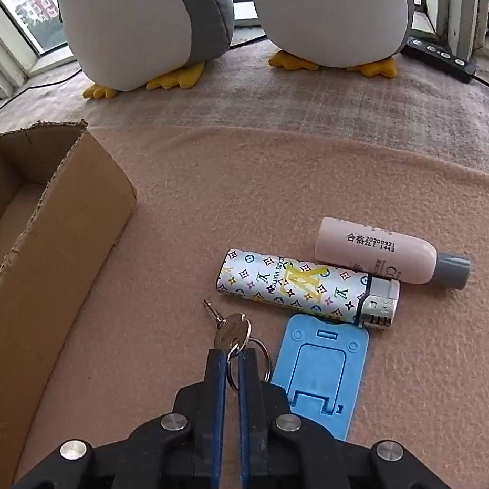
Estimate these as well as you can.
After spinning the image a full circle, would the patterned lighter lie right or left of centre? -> Right.
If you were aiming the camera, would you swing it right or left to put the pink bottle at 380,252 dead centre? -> Right.
